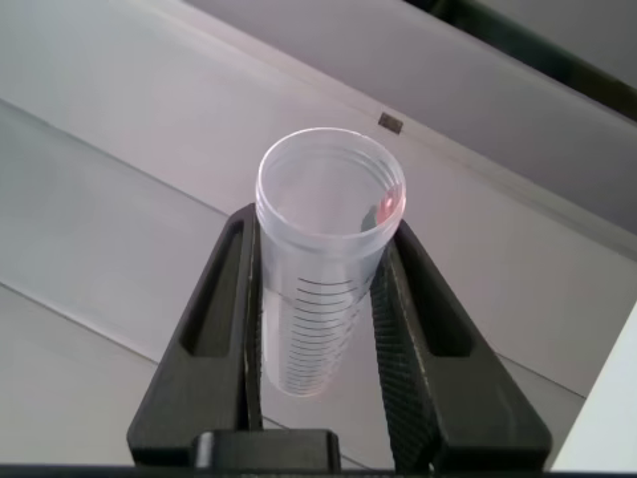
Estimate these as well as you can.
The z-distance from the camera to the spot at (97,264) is 39.5 in.
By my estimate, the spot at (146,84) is 33.3 in from the camera.
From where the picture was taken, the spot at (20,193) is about 38.9 in away.
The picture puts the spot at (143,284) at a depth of 40.0 in.
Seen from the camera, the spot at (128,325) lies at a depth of 39.6 in.
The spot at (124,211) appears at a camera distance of 40.1 in.
